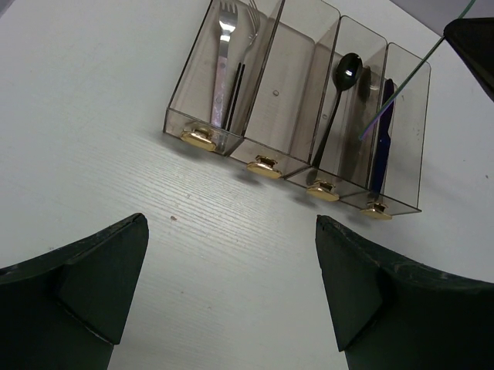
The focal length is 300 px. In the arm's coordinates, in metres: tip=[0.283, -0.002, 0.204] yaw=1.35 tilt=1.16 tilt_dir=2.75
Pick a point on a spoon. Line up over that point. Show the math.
Spoon: pixel (349, 69)
Spot straight below the gripper: (172, 245)
Error right in the image ≈ 0.226 m
Error up in the image ≈ 0.246 m
Image right, in the arm's axes = (cos(yaw), sin(yaw)) = (cos(1.35), sin(1.35)) = (0.219, 0.976)
Image up, in the arm's axes = (-sin(yaw), cos(yaw)) = (-0.976, 0.219)
Move = error right × image right + error up × image up = 0.226 × (0.219, 0.976) + 0.246 × (-0.976, 0.219) = (-0.191, 0.274) m
New position = tip + move = (0.283, -0.002) + (-0.191, 0.274) = (0.092, 0.272) m
Distance to move = √((-0.191)² + 0.274²) = 0.334 m
Lined up before moving (within 0.02 m)? 0.334 ≥ 0.02, so no
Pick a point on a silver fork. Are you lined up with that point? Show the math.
Silver fork: pixel (228, 11)
Spot straight below the gripper: (172, 245)
Error right in the image ≈ 0.048 m
Error up in the image ≈ 0.292 m
Image right, in the arm's axes = (cos(yaw), sin(yaw)) = (cos(1.35), sin(1.35)) = (0.219, 0.976)
Image up, in the arm's axes = (-sin(yaw), cos(yaw)) = (-0.976, 0.219)
Move = error right × image right + error up × image up = 0.048 × (0.219, 0.976) + 0.292 × (-0.976, 0.219) = (-0.274, 0.111) m
New position = tip + move = (0.283, -0.002) + (-0.274, 0.111) = (0.009, 0.109) m
Distance to move = √((-0.274)² + 0.111²) = 0.296 m
Lined up (within 0.02 m)? 0.296 ≥ 0.02, so no
